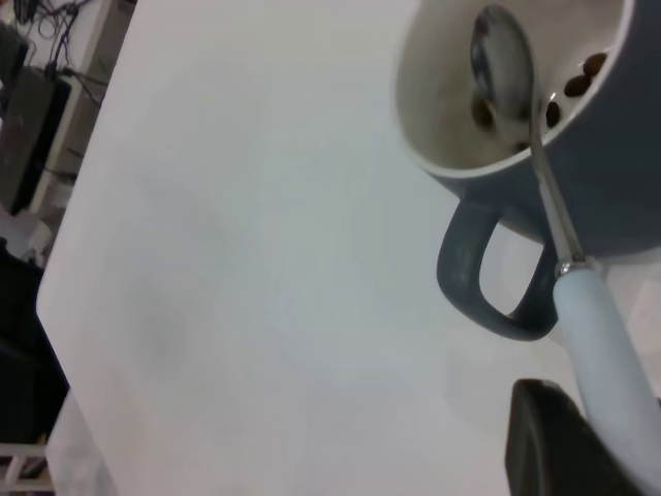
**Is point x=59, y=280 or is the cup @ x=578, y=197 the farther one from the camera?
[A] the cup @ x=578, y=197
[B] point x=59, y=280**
B

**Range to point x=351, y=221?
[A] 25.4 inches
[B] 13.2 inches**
B

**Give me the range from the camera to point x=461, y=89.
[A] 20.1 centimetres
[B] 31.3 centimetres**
A

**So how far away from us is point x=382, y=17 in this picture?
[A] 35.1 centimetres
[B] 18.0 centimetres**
A

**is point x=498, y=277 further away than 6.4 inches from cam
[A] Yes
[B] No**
A

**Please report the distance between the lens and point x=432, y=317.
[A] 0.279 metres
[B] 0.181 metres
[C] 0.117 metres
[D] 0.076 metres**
A

